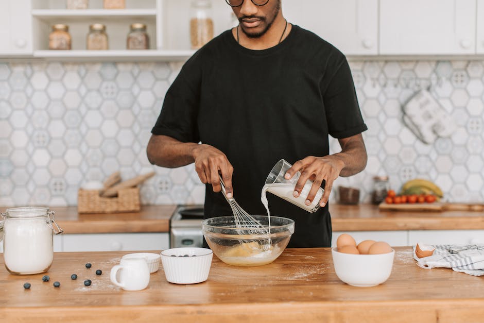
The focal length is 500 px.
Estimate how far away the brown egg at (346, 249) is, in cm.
116.8
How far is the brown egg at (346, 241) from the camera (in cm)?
122.1
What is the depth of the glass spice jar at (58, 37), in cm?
271.5
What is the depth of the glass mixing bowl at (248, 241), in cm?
132.7
